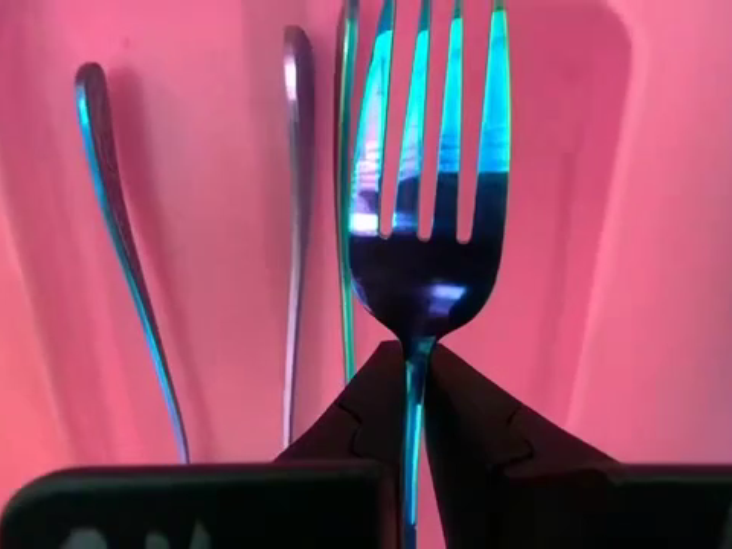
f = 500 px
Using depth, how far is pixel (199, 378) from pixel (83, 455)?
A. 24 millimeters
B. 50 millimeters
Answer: B
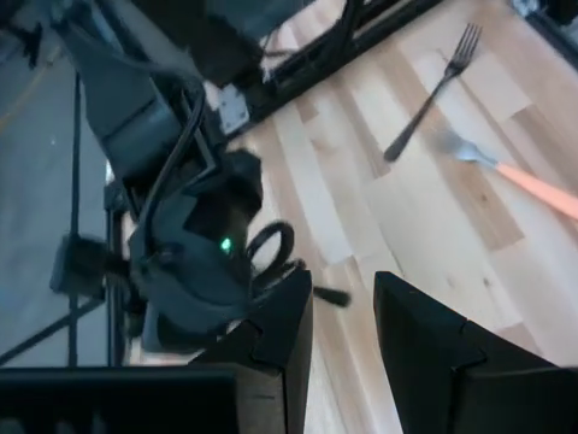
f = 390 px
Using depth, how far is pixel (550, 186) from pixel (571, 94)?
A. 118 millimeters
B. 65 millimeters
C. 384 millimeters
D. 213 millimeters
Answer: A
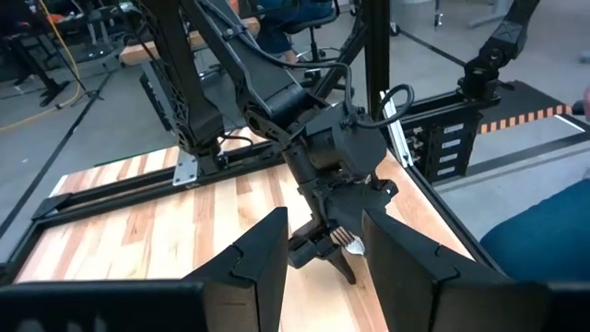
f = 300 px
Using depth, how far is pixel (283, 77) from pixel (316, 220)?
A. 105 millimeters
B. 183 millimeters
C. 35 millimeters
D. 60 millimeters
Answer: B
